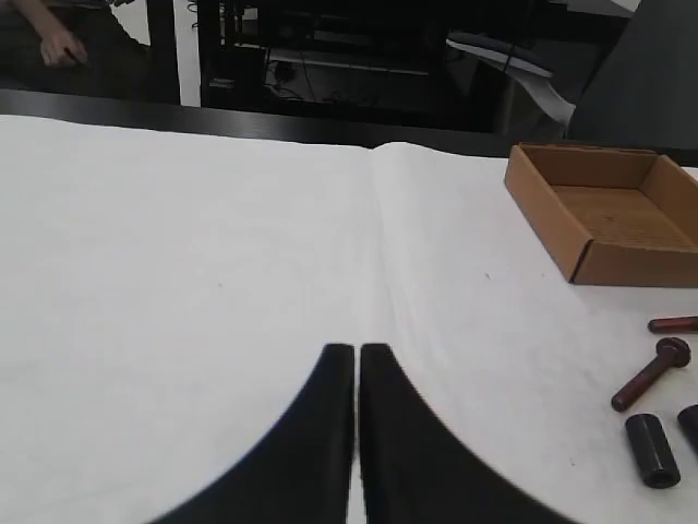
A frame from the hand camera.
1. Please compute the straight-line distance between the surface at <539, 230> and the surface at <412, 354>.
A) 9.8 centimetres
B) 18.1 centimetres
B
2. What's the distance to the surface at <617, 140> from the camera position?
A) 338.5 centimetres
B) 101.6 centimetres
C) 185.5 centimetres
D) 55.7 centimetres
B
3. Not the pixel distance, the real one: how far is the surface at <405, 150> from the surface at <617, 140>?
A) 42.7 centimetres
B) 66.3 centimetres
B
